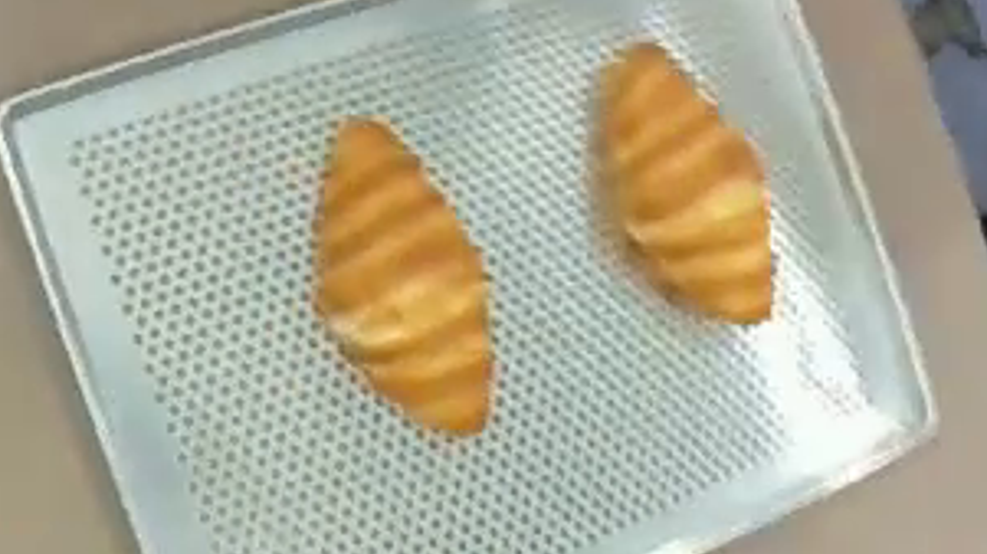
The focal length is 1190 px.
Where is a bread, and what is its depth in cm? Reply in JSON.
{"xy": [398, 270], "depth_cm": 50.0}
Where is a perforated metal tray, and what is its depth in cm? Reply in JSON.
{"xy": [342, 552], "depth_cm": 53.0}
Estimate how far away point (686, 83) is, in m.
0.555
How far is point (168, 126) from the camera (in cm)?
52.6
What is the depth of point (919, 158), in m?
0.627
